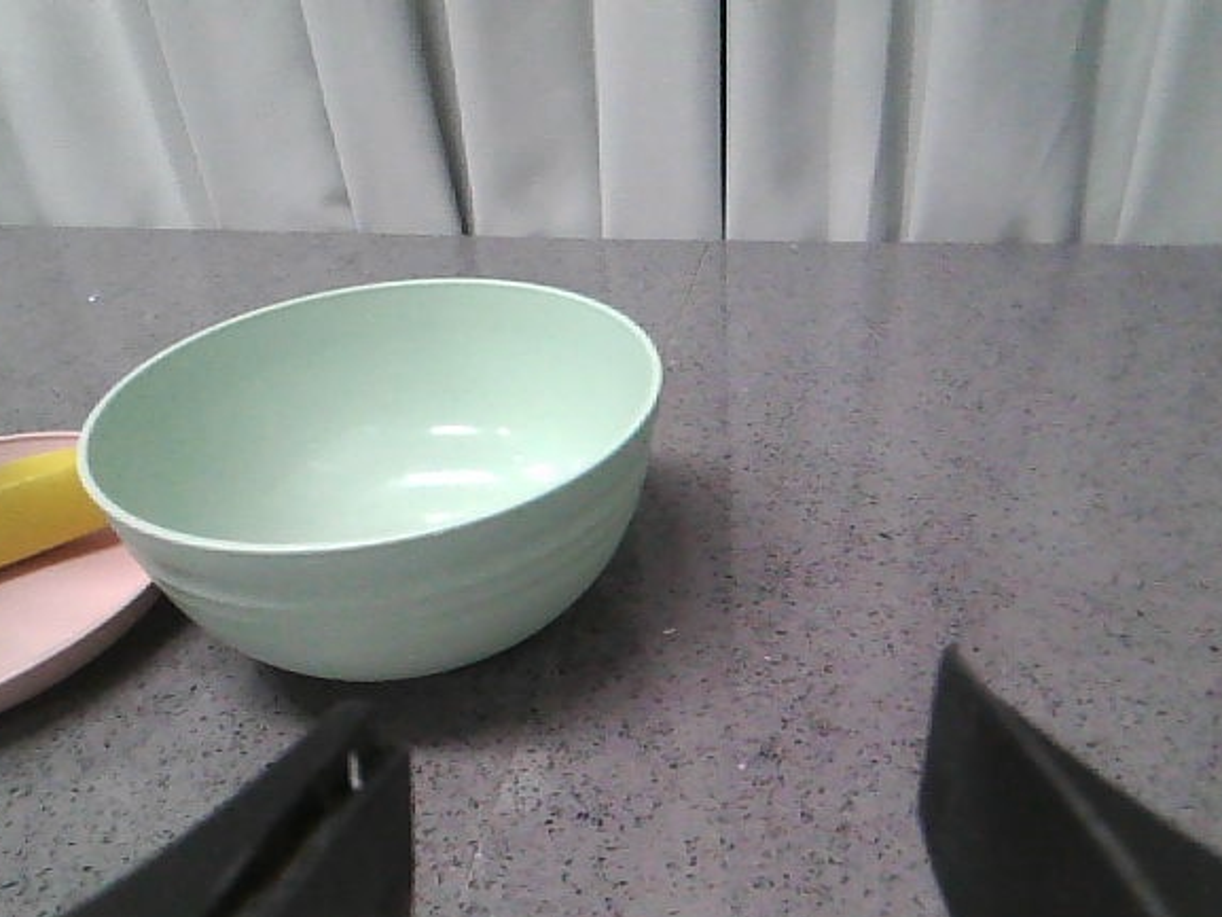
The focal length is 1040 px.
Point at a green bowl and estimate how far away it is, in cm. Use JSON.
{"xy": [371, 481], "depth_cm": 46.0}
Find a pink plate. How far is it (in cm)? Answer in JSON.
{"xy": [45, 613], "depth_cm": 42.4}
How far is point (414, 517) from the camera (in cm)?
45.4
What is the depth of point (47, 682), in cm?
37.1
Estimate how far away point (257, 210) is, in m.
0.82
